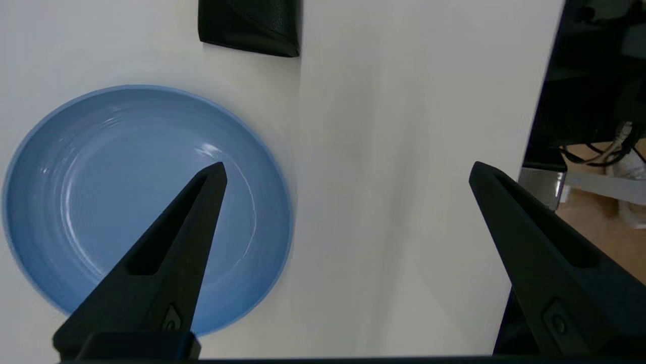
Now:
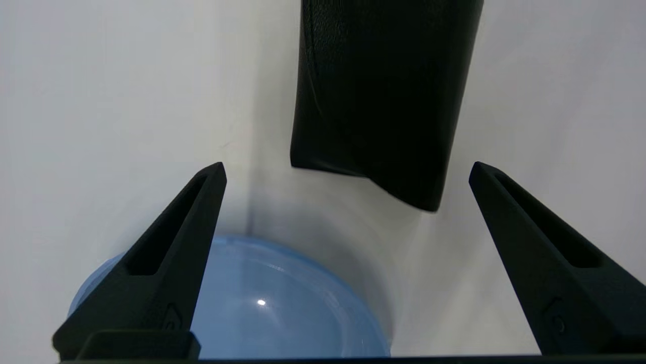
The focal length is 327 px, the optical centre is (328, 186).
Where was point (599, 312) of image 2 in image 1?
on the gripper
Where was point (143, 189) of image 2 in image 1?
[83, 72]
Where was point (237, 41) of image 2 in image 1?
out of view
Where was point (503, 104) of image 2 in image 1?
out of view
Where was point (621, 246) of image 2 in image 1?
[442, 103]
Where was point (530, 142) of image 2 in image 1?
[365, 24]
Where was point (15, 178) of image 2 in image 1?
out of view
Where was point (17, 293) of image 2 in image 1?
out of view
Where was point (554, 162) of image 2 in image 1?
[383, 38]
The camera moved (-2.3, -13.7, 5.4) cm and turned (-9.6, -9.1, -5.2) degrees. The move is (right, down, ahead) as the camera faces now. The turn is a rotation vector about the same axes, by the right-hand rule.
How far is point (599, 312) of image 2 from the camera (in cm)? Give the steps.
Match in image 1: it moves with the camera, so can't triangulate
Depth by eye ≈ 6.4 cm
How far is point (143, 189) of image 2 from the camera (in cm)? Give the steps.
Match in image 1: (83, 72)
Lens distortion: small
Corrected for the turn = (83, 72) rotated by (9.6, 9.1, 5.2) degrees = (154, 2)
Disparity in y = 2 - 189 = -187 px
Pixels from centre = 2 - 186 = -184 px
Depth = (focal length · move down - pixels from centre · move ahead) / disparity = (327 · (-13.7) - (-184) · 5.4) / (-187) = (-4479.9 - (-993.6)) / (-187) = -3486.3 / (-187) = 18.6 cm
